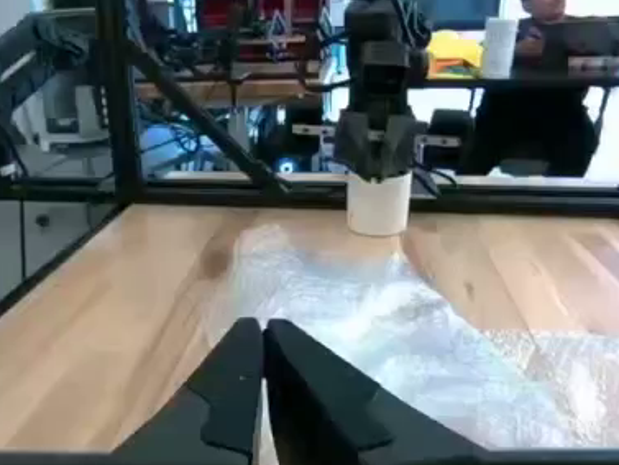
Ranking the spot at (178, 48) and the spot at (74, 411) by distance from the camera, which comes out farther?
The spot at (178, 48).

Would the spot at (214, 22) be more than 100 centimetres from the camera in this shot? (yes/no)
Yes.

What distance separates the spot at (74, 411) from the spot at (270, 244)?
34 centimetres.

